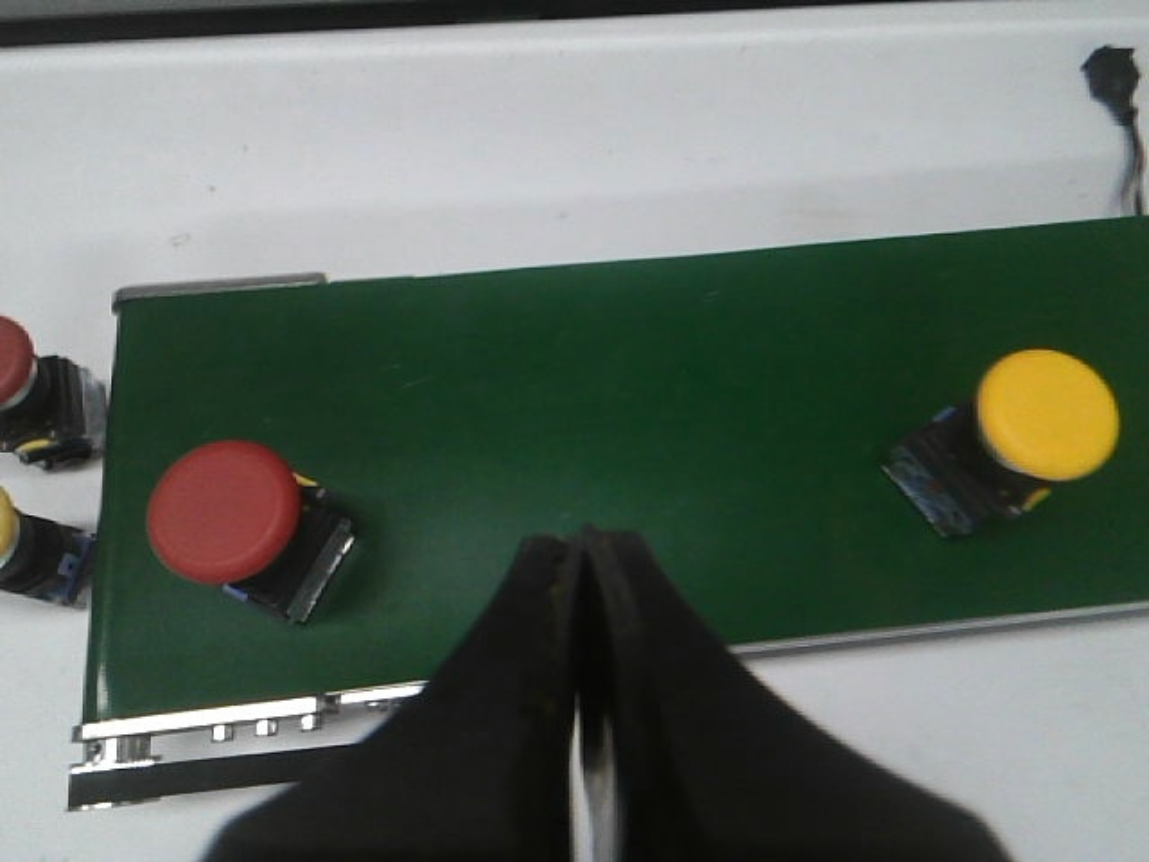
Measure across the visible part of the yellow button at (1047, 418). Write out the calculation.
Physical size ≈ 4.0 cm
Edges: (1047, 351), (1047, 480)
Apparent size = 480 - 351 = 129 px
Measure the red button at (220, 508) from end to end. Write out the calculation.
Physical size ≈ 4.0 cm
Edges: (175, 464), (272, 560)
Apparent size = sqrt((272 - 175)^2 + (560 - 464)^2) = 136 px
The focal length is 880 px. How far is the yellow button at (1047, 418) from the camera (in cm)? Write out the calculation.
Distance from the camera = focal length * physical size / apparent size = 880 * 4.0 / 129 = 27.3 cm
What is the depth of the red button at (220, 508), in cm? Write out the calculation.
Distance from the camera = focal length * physical size / apparent size = 880 * 4.0 / 136 = 25.9 cm
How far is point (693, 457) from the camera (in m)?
0.312
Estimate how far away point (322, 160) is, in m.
0.430
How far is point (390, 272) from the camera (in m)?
0.409
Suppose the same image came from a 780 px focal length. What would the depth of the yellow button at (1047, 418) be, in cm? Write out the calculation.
Distance from the camera = focal length * physical size / apparent size = 780 * 4.0 / 129 = 24.2 cm
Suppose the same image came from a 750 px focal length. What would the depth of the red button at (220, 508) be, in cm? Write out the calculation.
Distance from the camera = focal length * physical size / apparent size = 750 * 4.0 / 136 = 22.1 cm
